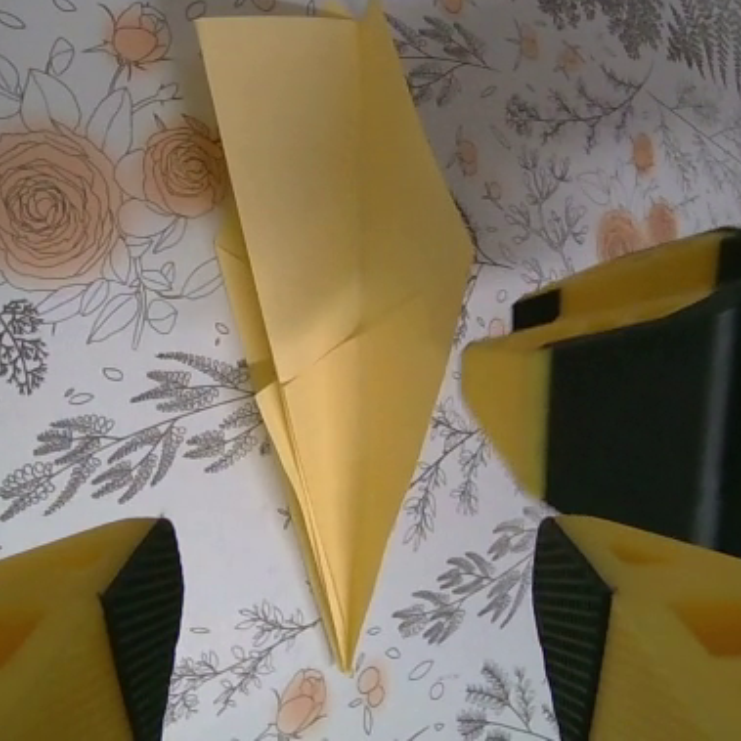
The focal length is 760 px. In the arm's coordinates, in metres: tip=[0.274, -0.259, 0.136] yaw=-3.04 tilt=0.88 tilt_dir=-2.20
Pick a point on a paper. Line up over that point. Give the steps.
Paper: at (343, 247)
Where the gripper would land: (44, 477)
Offset right in the image ~ 0.085 m
Offset up in the image ~ 0.066 m
Image right, in the arm's axes = (cos(yaw), sin(yaw)) = (cos(-3.04), sin(-3.04)) = (-0.995, -0.101)
Image up, in the arm's axes = (-sin(yaw), cos(yaw)) = (0.101, -0.995)
Move = offset right * image right + offset up * image up = 0.085 * (-0.995, -0.101) + 0.066 * (0.101, -0.995) = (-0.078, -0.074) m
New position = tip + move = (0.274, -0.259) + (-0.078, -0.074) = (0.196, -0.333) m
Length of the move = sqrt((-0.078)**2 + (-0.074)**2) = 0.108 m
Lined up already (within 0.02 m)? 0.108 >= 0.02, so no
